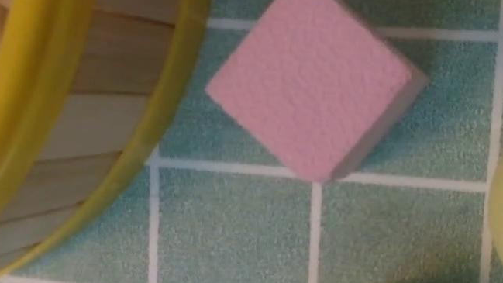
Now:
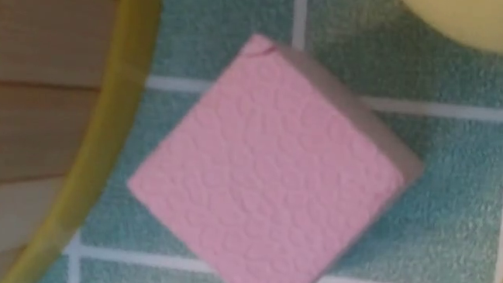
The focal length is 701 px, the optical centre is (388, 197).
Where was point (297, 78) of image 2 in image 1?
[329, 2]
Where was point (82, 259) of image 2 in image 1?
[161, 169]
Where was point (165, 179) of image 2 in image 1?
[233, 84]
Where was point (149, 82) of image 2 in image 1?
[209, 23]
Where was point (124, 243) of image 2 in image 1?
[193, 154]
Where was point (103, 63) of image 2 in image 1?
[177, 4]
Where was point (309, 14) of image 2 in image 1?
out of view
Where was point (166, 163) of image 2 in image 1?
[233, 72]
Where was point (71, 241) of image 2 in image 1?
[152, 153]
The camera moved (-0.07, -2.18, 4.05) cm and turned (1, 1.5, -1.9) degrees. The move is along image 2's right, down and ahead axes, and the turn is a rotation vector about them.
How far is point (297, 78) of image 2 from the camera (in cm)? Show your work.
Same point in image 1: (329, 2)
Lens distortion: small
Without the rotation = (329, 2) rotated by (-1, -1.5, 1.9) degrees = (317, 13)
Shift in y = 13 - 78 = -65 px
Pixels from centre = 13 - 197 = -184 px
Depth = (focal length × move down - pixels from centre × move ahead) / shift = (701 × (-2.18) - (-184) × 4.05) / (-65) = (-1528.18 - (-745.2)) / (-65) = -782.98 / (-65) = 12.0 cm
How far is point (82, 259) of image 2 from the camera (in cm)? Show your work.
Same point in image 1: (161, 169)
Lens distortion: small
Without the rotation = (161, 169) rotated by (-1, -1.5, 1.9) degrees = (142, 173)
Shift in y = 173 - 259 = -86 px
Pixels from centre = 173 - 197 = -24 px
Depth = (focal length × move down - pixels from centre × move ahead) / shift = (701 × (-2.18) - (-24) × 4.05) / (-86) = (-1528.18 - (-97.2)) / (-86) = -1430.98 / (-86) = 16.6 cm
